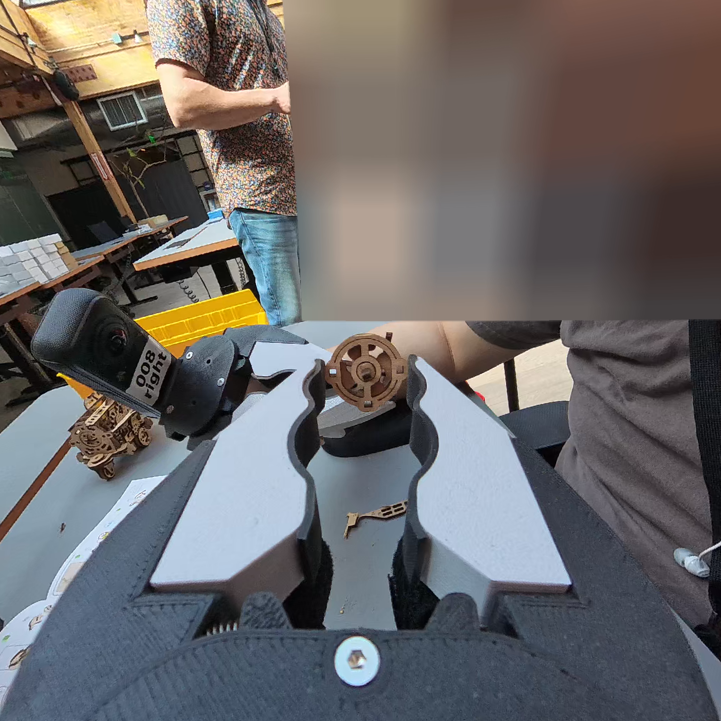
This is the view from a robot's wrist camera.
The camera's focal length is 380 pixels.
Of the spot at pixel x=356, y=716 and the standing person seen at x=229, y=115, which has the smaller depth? the spot at pixel x=356, y=716
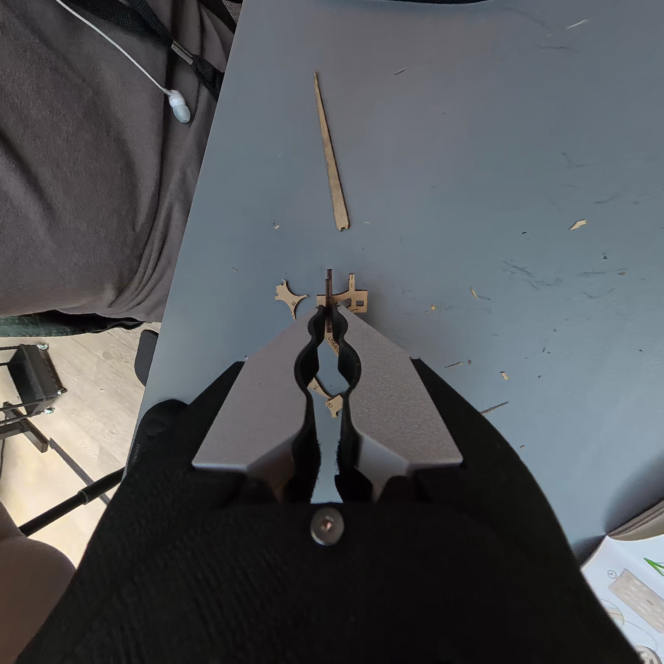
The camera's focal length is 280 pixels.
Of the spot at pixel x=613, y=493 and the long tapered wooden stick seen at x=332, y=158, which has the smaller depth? the spot at pixel x=613, y=493
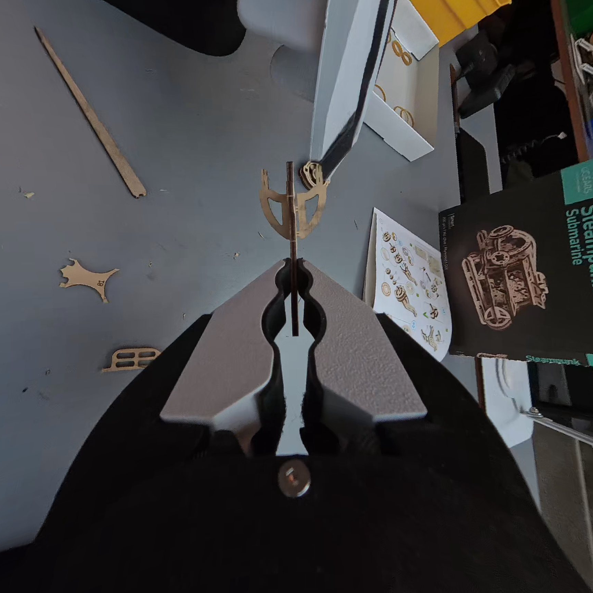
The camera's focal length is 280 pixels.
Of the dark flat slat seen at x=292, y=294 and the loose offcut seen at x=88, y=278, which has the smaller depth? the dark flat slat
